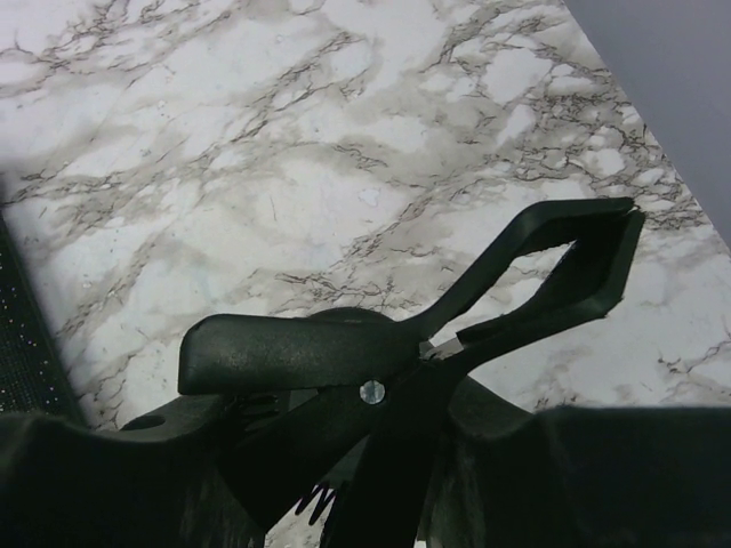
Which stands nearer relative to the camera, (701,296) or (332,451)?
(332,451)

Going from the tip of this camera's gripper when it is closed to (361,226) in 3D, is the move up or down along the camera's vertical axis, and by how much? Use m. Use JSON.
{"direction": "up", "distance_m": 0.055}

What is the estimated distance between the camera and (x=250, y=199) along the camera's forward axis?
31.6cm

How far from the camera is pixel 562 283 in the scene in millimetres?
112

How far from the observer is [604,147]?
0.330 m

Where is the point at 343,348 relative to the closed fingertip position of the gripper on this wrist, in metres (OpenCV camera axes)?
(0.000, -0.004, -0.054)

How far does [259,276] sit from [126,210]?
0.108 m

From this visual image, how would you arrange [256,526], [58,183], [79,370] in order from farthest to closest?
[58,183] → [79,370] → [256,526]

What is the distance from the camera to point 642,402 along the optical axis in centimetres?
29.0

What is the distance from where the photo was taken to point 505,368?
29.3 centimetres

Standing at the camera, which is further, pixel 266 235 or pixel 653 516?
pixel 266 235

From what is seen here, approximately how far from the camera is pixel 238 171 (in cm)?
32.1

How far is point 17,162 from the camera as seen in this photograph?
32.0 centimetres

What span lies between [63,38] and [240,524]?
0.411 meters

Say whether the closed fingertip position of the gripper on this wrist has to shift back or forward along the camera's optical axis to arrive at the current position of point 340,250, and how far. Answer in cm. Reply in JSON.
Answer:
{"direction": "forward", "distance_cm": 16.0}

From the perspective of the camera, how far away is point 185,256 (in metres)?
0.306

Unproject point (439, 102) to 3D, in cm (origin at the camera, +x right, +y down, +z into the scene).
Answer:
(5.3, -13.2, 33.6)

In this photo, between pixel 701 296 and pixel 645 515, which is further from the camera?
pixel 701 296

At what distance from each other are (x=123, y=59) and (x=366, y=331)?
1.164 feet

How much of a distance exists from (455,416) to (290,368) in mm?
35

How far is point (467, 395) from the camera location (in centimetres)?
8.7

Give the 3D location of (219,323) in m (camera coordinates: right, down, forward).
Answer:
(-0.030, 0.009, 0.091)

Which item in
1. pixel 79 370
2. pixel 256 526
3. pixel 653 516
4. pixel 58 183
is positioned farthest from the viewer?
pixel 58 183

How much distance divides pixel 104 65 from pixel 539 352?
382 millimetres

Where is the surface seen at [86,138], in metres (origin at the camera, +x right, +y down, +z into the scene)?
(-0.207, -0.102, 0.325)

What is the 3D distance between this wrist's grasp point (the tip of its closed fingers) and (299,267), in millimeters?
164

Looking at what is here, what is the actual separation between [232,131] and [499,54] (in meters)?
0.214
